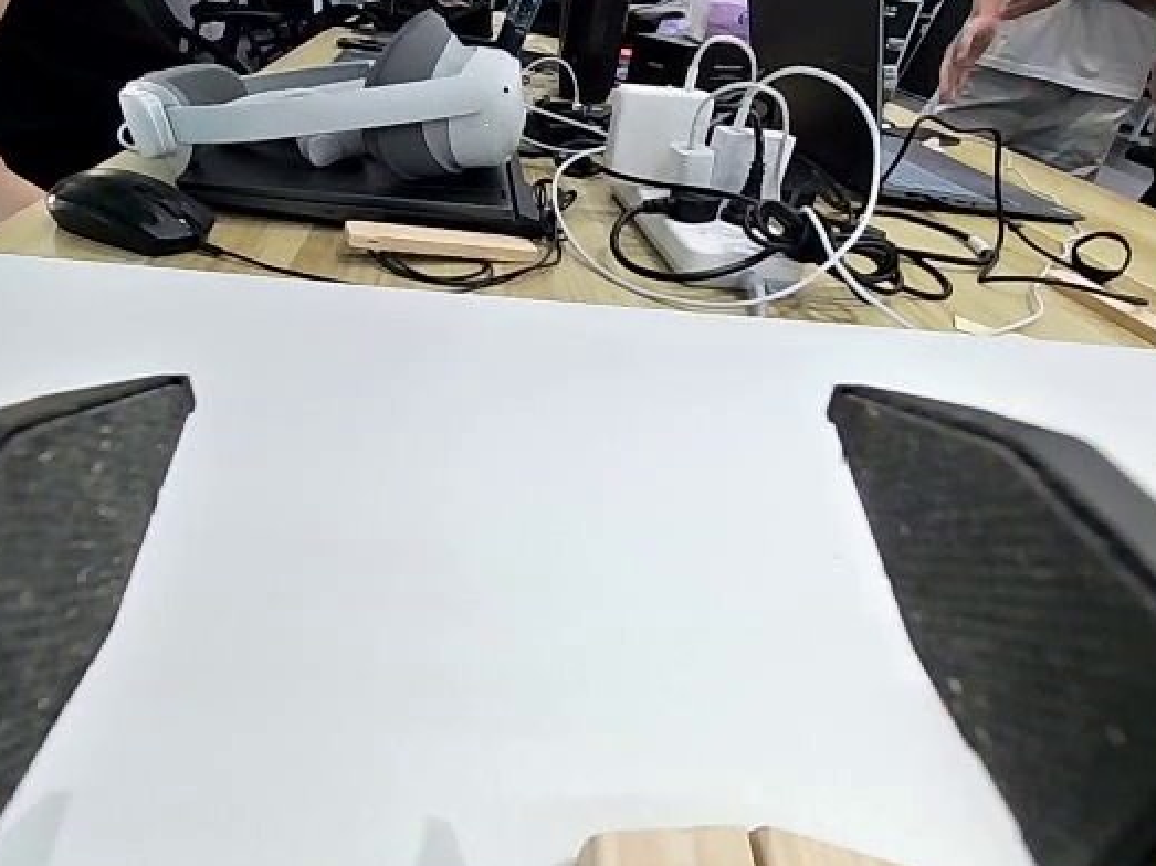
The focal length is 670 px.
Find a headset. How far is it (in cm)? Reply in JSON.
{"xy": [434, 109], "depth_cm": 47.7}
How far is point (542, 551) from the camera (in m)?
0.248
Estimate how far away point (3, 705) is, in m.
0.061
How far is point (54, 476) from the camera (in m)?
0.068
